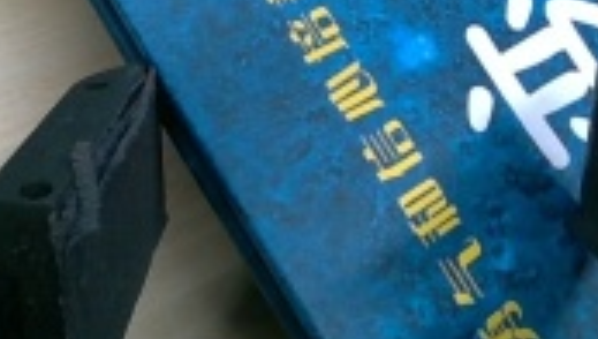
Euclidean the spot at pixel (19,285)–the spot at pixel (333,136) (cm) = 3.9
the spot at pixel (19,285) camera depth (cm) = 6.8
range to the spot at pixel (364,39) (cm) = 9.5
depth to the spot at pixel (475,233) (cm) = 9.3
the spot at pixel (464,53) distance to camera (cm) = 9.8
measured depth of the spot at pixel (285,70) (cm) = 9.1
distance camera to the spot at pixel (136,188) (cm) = 8.6
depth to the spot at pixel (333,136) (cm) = 9.1
